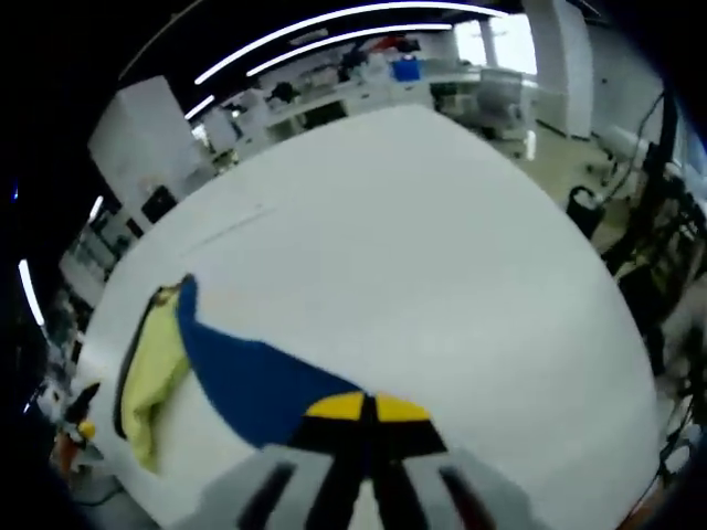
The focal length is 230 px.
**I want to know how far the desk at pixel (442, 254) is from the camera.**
22.8 centimeters

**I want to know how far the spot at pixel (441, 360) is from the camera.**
16.7 centimeters

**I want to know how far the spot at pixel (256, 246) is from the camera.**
33.7 centimeters

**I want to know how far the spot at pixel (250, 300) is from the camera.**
26.7 centimeters

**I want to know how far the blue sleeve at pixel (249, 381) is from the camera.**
18.8 centimeters

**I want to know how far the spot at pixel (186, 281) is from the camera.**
33.9 centimeters

